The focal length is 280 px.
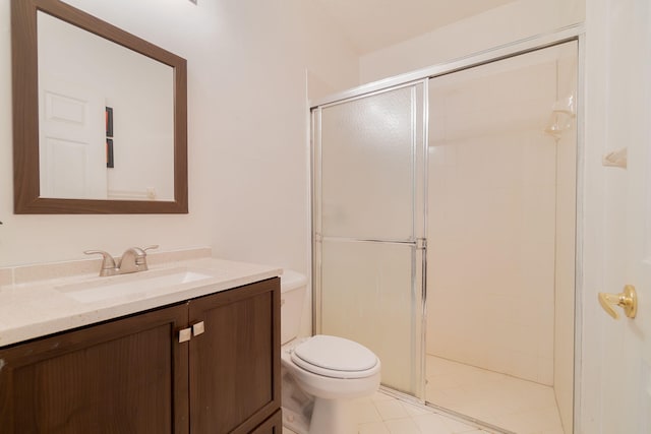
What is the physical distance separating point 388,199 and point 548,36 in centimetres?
107

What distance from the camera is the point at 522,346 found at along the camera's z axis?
201 centimetres

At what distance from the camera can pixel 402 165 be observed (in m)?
1.73

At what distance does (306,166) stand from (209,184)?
0.85 meters

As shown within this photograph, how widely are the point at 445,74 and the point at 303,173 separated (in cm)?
107

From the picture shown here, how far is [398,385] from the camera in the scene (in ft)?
5.88

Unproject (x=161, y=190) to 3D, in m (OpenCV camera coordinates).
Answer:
(-0.71, -0.11, 1.22)

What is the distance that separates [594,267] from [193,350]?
147cm

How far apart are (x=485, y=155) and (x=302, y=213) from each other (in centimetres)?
146

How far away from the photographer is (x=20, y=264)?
88 centimetres

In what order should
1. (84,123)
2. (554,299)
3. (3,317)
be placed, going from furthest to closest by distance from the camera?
(554,299) > (84,123) > (3,317)

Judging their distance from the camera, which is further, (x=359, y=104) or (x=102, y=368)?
(x=359, y=104)

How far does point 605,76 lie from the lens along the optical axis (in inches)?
36.2

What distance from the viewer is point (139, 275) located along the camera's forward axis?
104 centimetres

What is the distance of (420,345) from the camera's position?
1700 mm

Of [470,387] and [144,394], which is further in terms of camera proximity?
[470,387]

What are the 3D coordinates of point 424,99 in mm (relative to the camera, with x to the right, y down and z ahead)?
(579, -689, 1644)

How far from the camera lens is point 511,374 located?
204cm

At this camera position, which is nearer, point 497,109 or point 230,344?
point 230,344

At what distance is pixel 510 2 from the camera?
200cm

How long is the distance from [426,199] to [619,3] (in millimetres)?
1021

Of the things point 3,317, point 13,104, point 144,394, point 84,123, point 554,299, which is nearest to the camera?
point 3,317

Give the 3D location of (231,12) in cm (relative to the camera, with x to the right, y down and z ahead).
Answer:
(-50, -109, 150)
